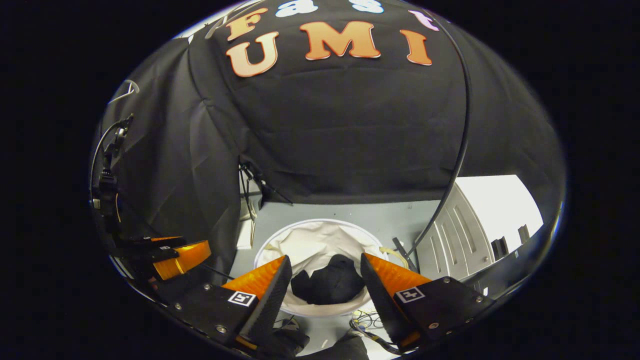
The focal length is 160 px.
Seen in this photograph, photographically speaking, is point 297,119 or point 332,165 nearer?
point 297,119

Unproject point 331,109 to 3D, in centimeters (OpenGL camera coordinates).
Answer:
(5.5, 42.3, -72.4)

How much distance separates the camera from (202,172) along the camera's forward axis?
2.550 ft

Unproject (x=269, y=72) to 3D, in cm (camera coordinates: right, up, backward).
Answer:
(-27.0, 65.9, -61.1)

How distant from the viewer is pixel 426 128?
2.307 feet

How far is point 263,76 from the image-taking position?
627mm

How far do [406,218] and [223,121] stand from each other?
4.545 feet

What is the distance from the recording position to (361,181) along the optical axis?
99.7cm

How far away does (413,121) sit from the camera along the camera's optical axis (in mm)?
694

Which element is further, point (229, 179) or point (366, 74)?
point (229, 179)

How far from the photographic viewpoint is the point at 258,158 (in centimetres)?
98.5

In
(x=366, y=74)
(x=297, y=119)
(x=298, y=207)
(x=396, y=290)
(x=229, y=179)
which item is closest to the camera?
(x=396, y=290)

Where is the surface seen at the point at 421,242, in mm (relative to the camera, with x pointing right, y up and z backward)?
(526, -347, -667)

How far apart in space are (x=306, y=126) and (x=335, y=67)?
39.7 cm

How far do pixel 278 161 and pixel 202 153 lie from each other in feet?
1.630

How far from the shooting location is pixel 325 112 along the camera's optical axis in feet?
2.419

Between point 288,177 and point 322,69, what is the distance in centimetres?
77.9

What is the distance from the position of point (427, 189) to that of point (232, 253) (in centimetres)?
158.8

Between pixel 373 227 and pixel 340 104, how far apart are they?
0.836 m

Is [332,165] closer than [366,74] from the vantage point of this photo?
No

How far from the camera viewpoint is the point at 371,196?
3.471 feet

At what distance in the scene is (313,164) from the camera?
3.132 ft

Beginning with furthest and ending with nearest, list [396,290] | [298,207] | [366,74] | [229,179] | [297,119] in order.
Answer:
[298,207], [229,179], [297,119], [366,74], [396,290]
